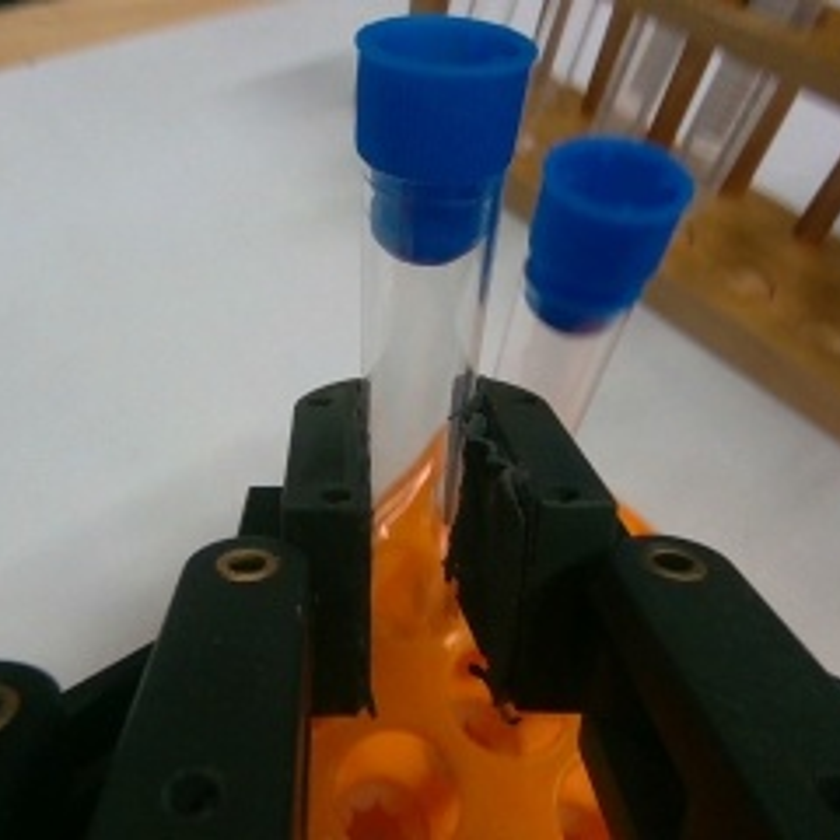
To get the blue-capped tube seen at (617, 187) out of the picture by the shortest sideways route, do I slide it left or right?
Right.
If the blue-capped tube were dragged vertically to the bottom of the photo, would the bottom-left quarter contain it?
No.
